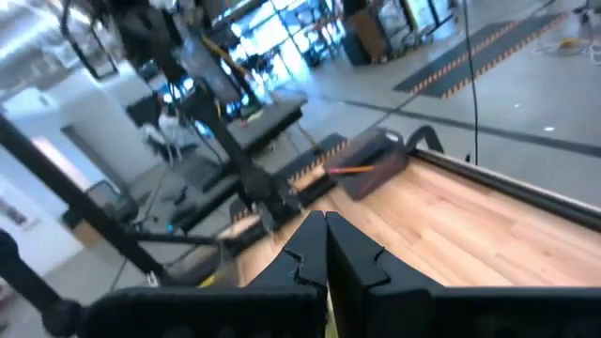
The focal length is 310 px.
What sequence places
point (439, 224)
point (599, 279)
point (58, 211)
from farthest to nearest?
point (58, 211), point (439, 224), point (599, 279)

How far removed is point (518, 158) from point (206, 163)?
1.779m

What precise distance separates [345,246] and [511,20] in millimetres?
4560

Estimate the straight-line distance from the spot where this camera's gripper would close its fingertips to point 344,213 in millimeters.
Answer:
656

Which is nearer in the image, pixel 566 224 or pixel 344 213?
pixel 566 224

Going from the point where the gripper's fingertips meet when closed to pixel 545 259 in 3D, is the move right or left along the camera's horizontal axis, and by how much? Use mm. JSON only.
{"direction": "right", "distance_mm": 332}

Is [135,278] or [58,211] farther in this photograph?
[58,211]

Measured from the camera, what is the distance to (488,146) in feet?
6.576

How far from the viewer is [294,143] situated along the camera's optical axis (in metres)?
3.755

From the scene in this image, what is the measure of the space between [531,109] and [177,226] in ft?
7.709

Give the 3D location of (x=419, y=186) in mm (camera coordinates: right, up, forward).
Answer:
(273, -34, 684)

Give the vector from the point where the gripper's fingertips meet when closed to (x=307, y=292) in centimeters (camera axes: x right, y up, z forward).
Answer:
(-0.9, 0.4, -7.3)

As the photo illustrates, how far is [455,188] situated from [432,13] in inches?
198.04

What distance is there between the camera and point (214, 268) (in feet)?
2.713

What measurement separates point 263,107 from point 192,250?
0.902 metres

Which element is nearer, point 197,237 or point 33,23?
point 197,237

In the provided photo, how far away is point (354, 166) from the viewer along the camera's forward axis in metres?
0.859

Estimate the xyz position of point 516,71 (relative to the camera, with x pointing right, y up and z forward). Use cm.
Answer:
(186.1, 85.1, 257.6)

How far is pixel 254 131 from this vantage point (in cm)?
130.4

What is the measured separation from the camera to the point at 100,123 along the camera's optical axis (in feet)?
14.642

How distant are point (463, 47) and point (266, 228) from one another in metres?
3.868

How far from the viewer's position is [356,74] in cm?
507.0

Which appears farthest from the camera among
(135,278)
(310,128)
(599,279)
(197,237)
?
(310,128)

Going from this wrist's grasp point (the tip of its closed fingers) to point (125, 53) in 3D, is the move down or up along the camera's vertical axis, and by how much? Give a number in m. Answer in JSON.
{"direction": "up", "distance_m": 0.181}

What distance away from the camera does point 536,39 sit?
2835mm

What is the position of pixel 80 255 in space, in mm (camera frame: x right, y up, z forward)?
(-3572, -1385, 4957)

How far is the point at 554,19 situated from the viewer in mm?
2972
